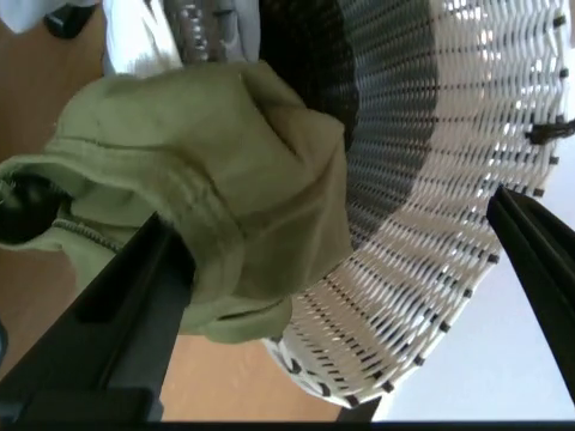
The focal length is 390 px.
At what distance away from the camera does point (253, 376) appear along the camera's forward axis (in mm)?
757

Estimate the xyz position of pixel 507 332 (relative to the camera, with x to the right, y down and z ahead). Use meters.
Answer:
(0.377, 0.200, 0.635)

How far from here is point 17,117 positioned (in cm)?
51.0

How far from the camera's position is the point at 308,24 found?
20.34 inches

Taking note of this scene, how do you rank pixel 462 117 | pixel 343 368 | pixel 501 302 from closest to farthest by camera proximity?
pixel 343 368 < pixel 462 117 < pixel 501 302

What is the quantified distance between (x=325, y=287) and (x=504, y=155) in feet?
0.70

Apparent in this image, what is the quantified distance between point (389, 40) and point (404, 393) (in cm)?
65.0

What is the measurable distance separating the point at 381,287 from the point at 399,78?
244 mm

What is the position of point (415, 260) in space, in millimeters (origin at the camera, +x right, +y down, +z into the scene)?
(122, 43, 365)

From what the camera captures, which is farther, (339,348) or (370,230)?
(370,230)

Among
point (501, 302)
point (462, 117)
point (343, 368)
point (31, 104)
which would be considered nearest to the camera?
point (343, 368)

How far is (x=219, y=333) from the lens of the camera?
194mm

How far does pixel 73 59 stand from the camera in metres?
0.51

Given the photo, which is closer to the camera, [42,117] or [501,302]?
[42,117]

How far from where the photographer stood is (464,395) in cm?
65.9

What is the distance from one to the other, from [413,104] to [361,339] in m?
0.26

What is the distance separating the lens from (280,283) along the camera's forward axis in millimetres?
181

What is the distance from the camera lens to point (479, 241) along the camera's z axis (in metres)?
0.32

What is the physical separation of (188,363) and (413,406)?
430 mm

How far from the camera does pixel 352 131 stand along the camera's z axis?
530 mm

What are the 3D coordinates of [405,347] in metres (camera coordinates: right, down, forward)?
(0.096, 0.107, 0.309)

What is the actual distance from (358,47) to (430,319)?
342 millimetres

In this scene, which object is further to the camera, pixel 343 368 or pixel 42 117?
pixel 42 117
